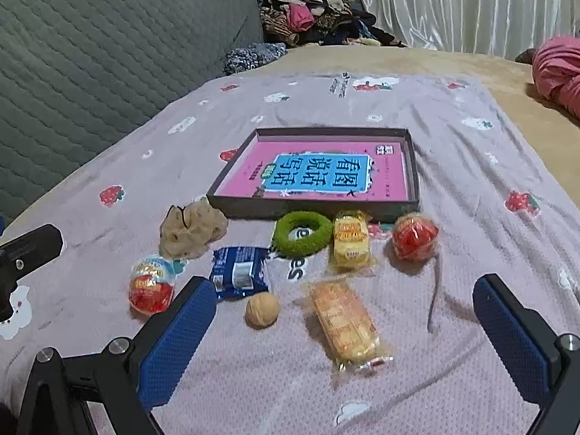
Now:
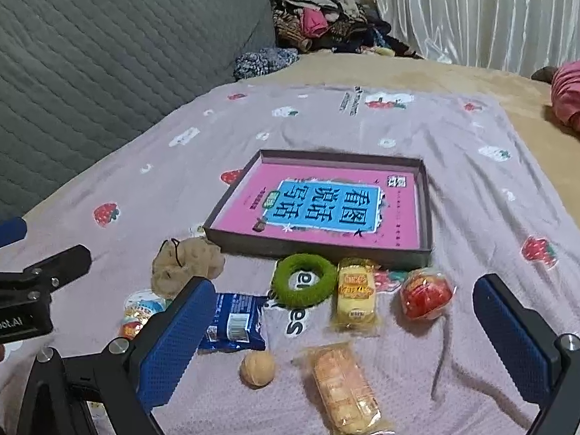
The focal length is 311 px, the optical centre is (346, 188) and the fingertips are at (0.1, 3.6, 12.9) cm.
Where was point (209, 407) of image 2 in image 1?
[216, 346]
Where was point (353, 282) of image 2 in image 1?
[347, 230]
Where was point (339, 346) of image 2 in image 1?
[337, 281]
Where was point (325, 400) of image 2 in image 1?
[326, 329]
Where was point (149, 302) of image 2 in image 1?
[158, 260]
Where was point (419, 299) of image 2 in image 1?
[409, 237]
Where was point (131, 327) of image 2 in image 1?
[141, 280]
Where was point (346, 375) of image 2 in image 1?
[345, 305]
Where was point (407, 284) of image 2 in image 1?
[396, 226]
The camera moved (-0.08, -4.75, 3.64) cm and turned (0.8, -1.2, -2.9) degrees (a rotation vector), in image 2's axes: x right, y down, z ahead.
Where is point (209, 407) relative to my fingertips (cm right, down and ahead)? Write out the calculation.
Match in image 1: (216, 346)
Lens distortion: too large to triangulate
Depth by eye ≈ 20.3 cm
Right of the camera ≈ -12.0 cm
Down from the camera ≈ 19.3 cm
Offset = (right, down, depth) - fingertips = (-12.0, 19.3, 20.3) - (0.1, 3.6, 12.9) = (-12.1, 15.7, 7.4) cm
Between the fingers? no
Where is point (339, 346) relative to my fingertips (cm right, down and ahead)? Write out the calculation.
Match in image 1: (337, 281)
Lens distortion: too large to triangulate
Depth by eye ≈ 24.7 cm
Right of the camera ≈ -0.6 cm
Down from the camera ≈ 13.8 cm
Offset = (right, down, depth) - fingertips = (-0.6, 13.8, 24.7) - (0.1, 3.6, 12.9) = (-0.7, 10.2, 11.8) cm
Between the fingers? no
